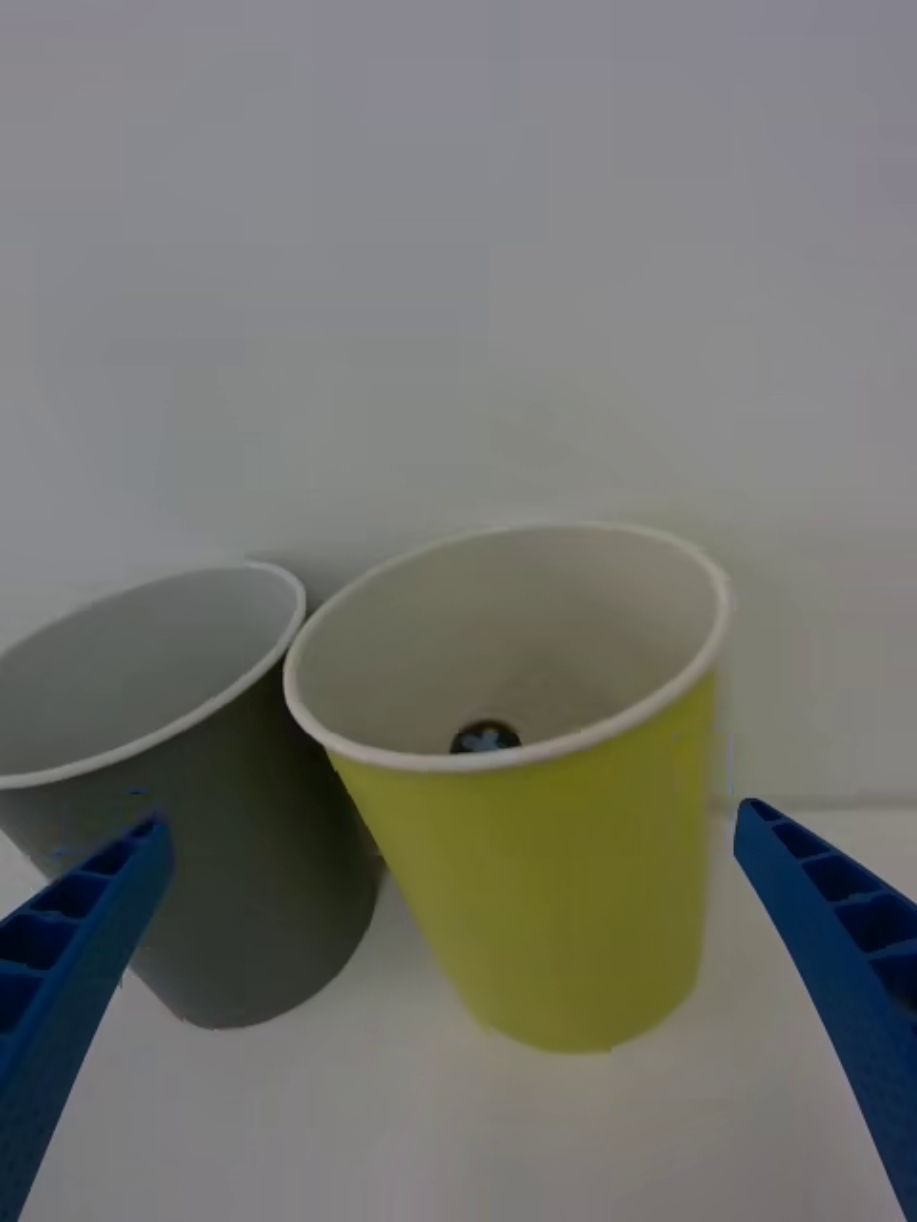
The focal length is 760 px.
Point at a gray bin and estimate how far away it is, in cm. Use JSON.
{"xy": [272, 881], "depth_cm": 40.2}
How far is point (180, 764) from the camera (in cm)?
33.7
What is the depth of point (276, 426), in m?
0.435
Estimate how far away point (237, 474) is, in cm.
45.6
